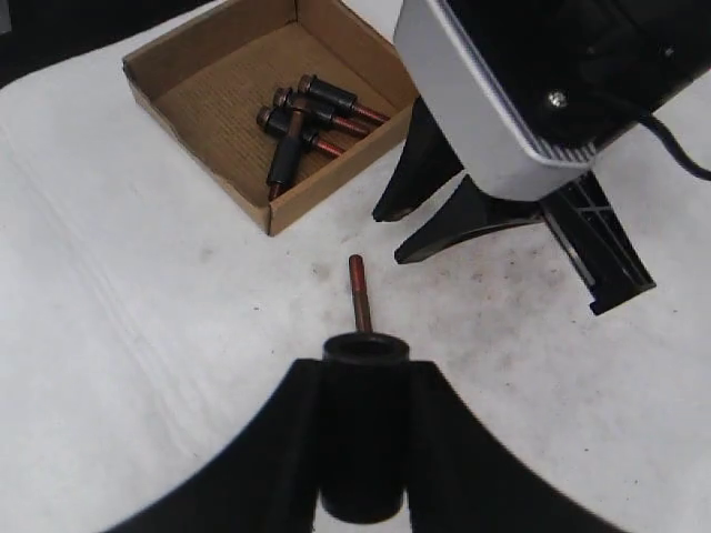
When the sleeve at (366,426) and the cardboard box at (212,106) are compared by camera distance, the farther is the cardboard box.
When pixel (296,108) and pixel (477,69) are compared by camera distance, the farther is pixel (296,108).
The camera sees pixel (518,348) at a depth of 349 millimetres.
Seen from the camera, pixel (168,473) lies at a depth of 294 millimetres.
